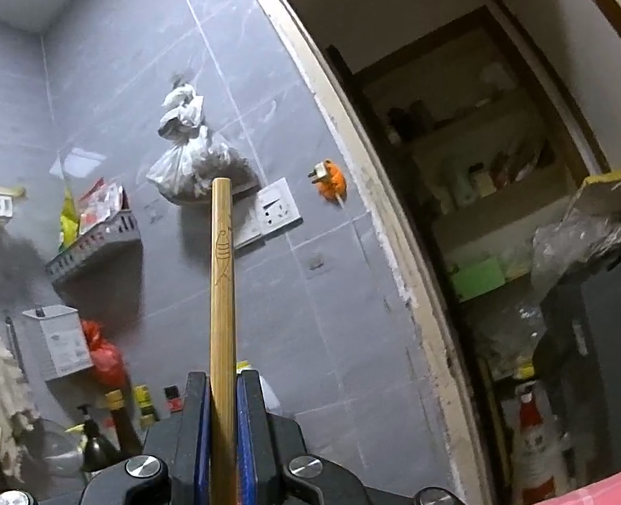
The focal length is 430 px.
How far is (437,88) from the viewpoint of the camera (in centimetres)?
196.0

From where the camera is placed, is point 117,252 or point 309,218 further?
point 117,252

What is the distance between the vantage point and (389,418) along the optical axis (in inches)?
27.78

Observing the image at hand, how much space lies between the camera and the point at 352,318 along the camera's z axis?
743 mm

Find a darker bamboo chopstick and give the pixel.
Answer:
(221, 282)

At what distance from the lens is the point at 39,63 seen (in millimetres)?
1144

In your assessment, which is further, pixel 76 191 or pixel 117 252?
pixel 76 191

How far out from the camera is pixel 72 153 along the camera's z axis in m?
1.06

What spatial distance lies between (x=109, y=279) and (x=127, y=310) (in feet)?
0.33

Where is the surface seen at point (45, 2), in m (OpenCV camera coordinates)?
(-0.858, -0.906, 1.080)

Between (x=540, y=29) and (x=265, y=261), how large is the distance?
5.068ft

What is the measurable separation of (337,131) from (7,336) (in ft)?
2.67

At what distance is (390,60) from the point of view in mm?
1995

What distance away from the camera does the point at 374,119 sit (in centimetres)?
163.6

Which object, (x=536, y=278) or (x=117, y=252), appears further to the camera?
(x=536, y=278)

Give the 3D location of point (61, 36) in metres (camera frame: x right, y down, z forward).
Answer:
(-0.807, -0.766, 1.137)

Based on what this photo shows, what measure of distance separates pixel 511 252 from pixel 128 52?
1.73m

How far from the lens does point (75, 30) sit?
1.10m
